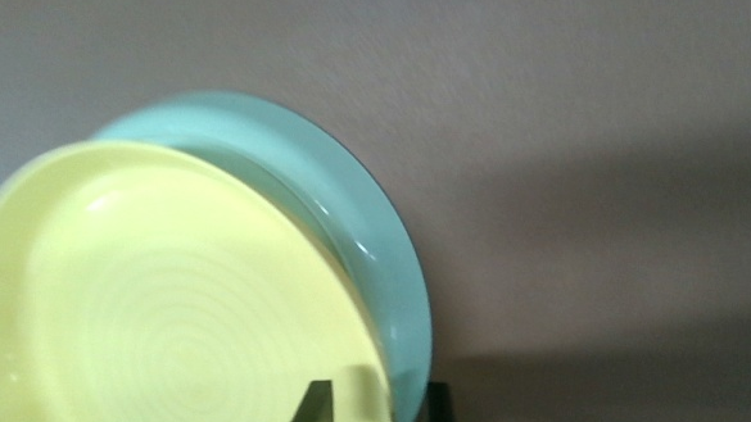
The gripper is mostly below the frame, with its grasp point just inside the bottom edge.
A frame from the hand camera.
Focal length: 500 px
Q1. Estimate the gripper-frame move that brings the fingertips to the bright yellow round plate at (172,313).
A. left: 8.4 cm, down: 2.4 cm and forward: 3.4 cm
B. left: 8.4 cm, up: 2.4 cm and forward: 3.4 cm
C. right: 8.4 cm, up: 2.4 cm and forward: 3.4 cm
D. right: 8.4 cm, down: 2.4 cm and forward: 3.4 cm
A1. B.

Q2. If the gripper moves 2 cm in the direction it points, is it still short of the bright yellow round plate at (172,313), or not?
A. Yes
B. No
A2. A.

